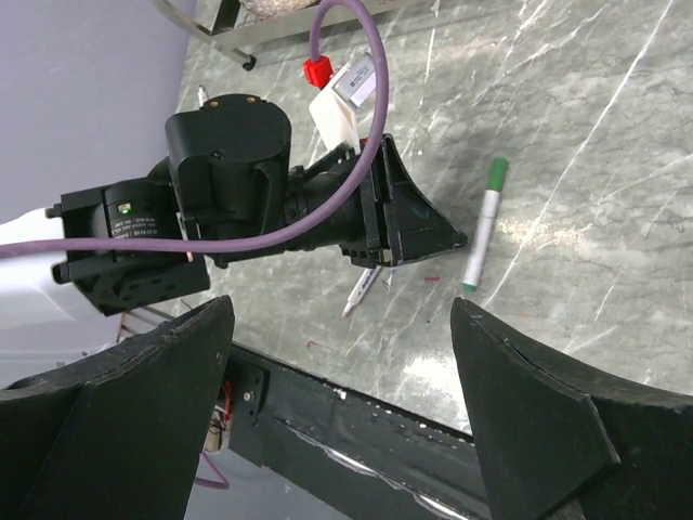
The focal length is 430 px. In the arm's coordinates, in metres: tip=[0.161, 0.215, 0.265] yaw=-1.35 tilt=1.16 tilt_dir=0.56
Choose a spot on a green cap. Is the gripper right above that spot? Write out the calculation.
Green cap: pixel (496, 178)
Spot straight below the gripper: (544, 321)
Error right in the picture ≈ -0.030 m
Error up in the picture ≈ 0.128 m
Picture right, in the arm's axes = (cos(yaw), sin(yaw)) = (cos(-1.35), sin(-1.35)) = (0.219, -0.976)
Picture up, in the arm's axes = (-sin(yaw), cos(yaw)) = (0.976, 0.219)
Move = error right × picture right + error up × picture up = -0.030 × (0.219, -0.976) + 0.128 × (0.976, 0.219) = (0.118, 0.057) m
New position = tip + move = (0.161, 0.215) + (0.118, 0.057) = (0.279, 0.272) m
Distance to move = √(0.118² + 0.057²) = 0.131 m
Lined up (within 0.02 m)? 0.131 ≥ 0.02, so no
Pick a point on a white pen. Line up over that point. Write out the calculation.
White pen: pixel (362, 282)
Spot straight below the gripper: (544, 321)
Error right in the picture ≈ -0.177 m
Error up in the picture ≈ 0.044 m
Picture right, in the arm's axes = (cos(yaw), sin(yaw)) = (cos(-1.35), sin(-1.35)) = (0.219, -0.976)
Picture up, in the arm's axes = (-sin(yaw), cos(yaw)) = (0.976, 0.219)
Move = error right × picture right + error up × picture up = -0.177 × (0.219, -0.976) + 0.044 × (0.976, 0.219) = (0.004, 0.182) m
New position = tip + move = (0.161, 0.215) + (0.004, 0.182) = (0.165, 0.397) m
Distance to move = √(0.004² + 0.182²) = 0.182 m
Lined up before the move (within 0.02 m)? 0.182 ≥ 0.02, so no
